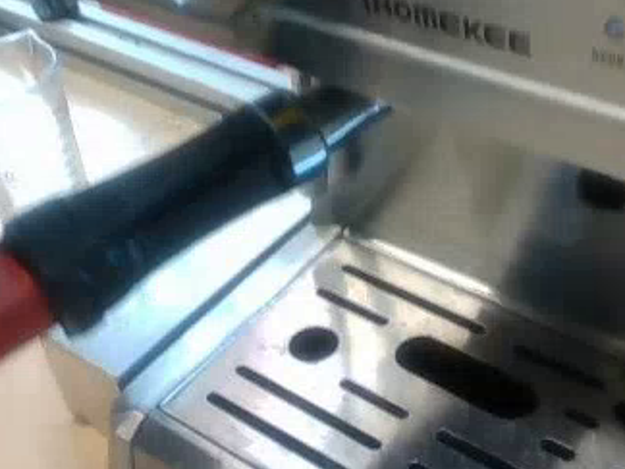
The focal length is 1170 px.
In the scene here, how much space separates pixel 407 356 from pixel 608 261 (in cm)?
8.1

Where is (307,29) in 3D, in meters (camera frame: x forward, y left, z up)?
(0.255, 0.001, 0.045)

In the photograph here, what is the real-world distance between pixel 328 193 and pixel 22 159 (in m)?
0.14

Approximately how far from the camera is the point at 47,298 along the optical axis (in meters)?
0.29

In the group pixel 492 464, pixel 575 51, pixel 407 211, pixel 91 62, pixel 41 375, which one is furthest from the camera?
pixel 91 62

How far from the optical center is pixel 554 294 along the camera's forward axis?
42.6 centimetres

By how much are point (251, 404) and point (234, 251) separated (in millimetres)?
93

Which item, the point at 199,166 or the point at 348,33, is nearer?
the point at 348,33

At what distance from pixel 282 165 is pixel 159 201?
0.04 meters

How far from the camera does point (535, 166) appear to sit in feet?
1.30

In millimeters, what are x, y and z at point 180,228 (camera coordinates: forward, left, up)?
(310, 35, 2)

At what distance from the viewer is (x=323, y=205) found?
1.591ft

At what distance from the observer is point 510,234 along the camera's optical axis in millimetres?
424

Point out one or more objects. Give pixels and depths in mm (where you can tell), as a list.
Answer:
- handle [168,197]: 308 mm
- drip tray [438,429]: 403 mm
- clear measuring glass [14,110]

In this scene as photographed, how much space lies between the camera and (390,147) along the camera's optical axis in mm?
440

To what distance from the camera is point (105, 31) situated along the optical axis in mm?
731

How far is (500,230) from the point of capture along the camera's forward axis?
1.399 feet

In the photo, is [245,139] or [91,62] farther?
[91,62]
